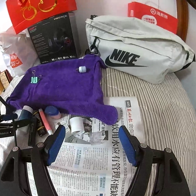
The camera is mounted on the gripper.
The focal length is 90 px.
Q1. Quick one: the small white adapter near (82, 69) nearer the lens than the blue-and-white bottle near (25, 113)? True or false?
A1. false

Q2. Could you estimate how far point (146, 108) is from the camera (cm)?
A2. ~22 cm

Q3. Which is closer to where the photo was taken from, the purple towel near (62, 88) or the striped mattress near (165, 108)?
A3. the striped mattress

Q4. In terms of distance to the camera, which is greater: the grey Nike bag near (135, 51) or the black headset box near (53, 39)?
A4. the black headset box

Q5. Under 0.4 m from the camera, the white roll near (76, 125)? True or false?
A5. true

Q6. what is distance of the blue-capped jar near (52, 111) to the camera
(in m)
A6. ~0.19 m

